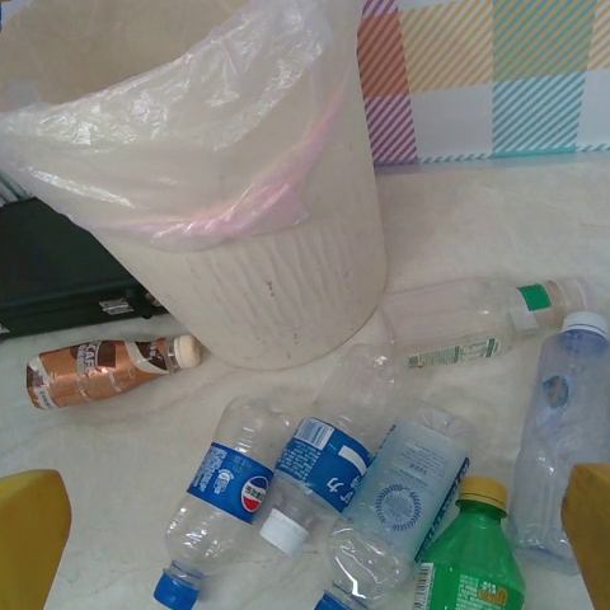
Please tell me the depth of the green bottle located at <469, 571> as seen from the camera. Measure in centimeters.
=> 28.5
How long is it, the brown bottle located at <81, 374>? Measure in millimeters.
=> 166
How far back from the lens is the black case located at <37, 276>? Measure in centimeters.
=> 57.0
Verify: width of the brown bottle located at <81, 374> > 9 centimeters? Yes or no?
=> No
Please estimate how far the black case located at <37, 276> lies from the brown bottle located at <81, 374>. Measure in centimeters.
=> 17.0
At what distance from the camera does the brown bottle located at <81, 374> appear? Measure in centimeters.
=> 47.1
